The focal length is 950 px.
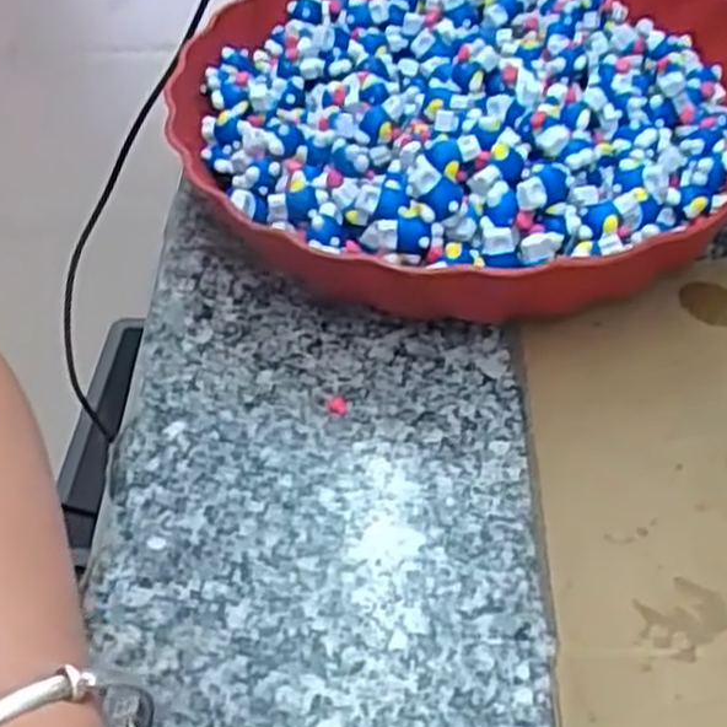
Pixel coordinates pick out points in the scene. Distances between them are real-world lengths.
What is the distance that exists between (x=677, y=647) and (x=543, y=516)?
0.057 m

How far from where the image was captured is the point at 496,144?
32.8 centimetres

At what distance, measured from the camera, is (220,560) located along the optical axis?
0.295 m

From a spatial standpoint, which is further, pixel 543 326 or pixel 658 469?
pixel 543 326

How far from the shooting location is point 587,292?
326 millimetres

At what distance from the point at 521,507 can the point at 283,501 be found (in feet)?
0.254

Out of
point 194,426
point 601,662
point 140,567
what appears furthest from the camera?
point 194,426

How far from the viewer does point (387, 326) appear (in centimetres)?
36.5

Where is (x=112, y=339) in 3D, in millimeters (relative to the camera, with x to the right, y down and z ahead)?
(-332, -31, 1253)

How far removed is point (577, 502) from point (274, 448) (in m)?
0.103

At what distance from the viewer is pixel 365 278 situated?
0.322 m

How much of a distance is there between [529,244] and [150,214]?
119.9 centimetres

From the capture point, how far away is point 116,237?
1521 mm

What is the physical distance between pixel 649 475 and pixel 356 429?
0.321 ft

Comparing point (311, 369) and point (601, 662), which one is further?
point (311, 369)

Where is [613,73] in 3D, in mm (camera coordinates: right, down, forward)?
(106, -122, 413)

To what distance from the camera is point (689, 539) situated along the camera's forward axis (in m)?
0.290

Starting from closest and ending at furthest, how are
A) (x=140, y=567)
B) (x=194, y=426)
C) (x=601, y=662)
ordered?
(x=601, y=662), (x=140, y=567), (x=194, y=426)

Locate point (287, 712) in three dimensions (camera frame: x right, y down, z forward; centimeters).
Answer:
(-2.1, 9.8, 26.1)

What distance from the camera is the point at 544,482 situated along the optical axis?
1.030 feet

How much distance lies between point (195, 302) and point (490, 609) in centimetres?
17.1

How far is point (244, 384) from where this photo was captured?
1.134 feet

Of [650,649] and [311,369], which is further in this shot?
[311,369]
